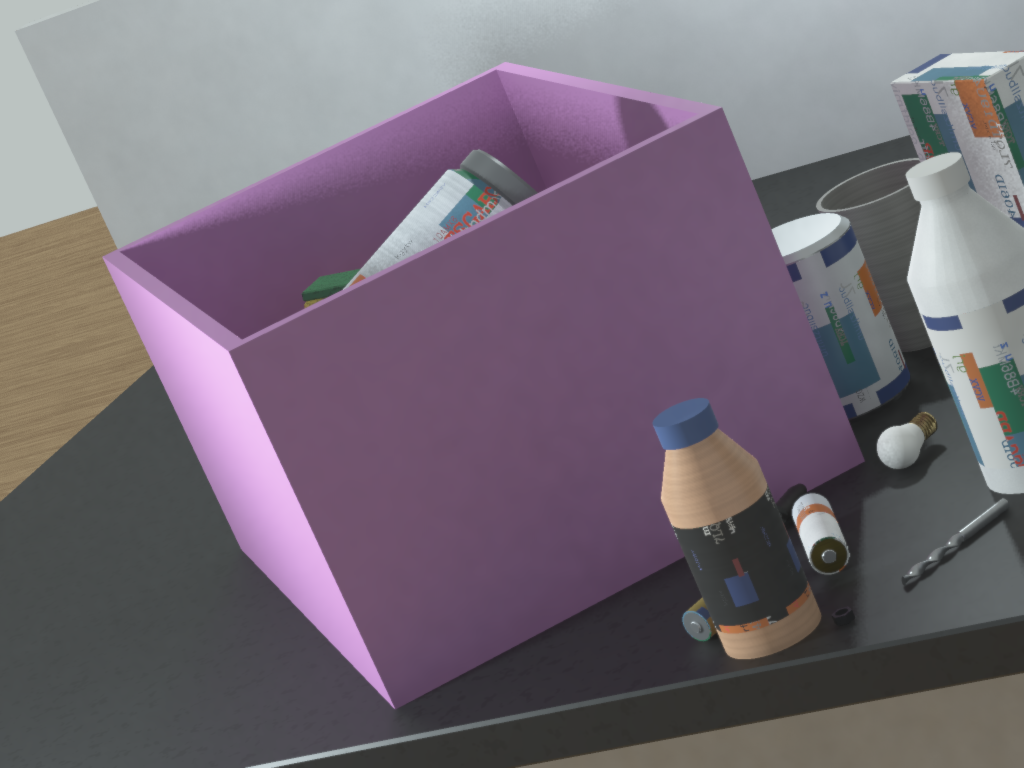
(1) How far away does the bottle at 732,535 sit from the point where this was shot? (Unit: cm)
Solution: roughly 144 centimetres
(2) How far away does the battery at 820,534 sit from the point where this was shot? (Unit: cm)
Solution: roughly 152 centimetres
(3) How far away does the surface at 222,519 sit from the point where this was shot? (Unit: cm)
Solution: roughly 205 centimetres
(4) How far away does the surface at 46,470 sit from the point where this was shot? (Unit: cm)
Solution: roughly 237 centimetres
(5) How far away does the surface at 649,408 sit from the point where this was shot? (Unit: cm)
Solution: roughly 160 centimetres
(6) How far away does the surface at 261,535 sit from the point where this was shot? (Unit: cm)
Solution: roughly 180 centimetres
